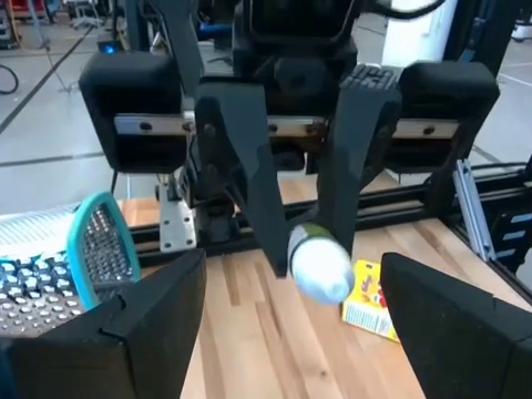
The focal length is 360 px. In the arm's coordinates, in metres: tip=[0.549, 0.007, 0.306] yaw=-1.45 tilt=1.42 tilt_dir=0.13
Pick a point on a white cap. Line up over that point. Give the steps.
White cap: at (321, 266)
Where the gripper would land: (295, 265)
Error right in the image: about 0.006 m
Error up in the image: about -0.010 m
Image right, in the arm's axes = (cos(yaw), sin(yaw)) = (cos(-1.45), sin(-1.45)) = (0.121, -0.993)
Image up, in the arm's axes = (-sin(yaw), cos(yaw)) = (0.993, 0.121)
Move = error right * image right + error up * image up = 0.006 * (0.121, -0.993) + (-0.010) * (0.993, 0.121) = (-0.009, -0.007) m
New position = tip + move = (0.549, 0.007) + (-0.009, -0.007) = (0.540, 0.000) m
Distance to move = sqrt((-0.009)^2 + (-0.007)^2) = 0.011 m
Already lined up (within 0.02 m)? 0.011 < 0.02, so yes
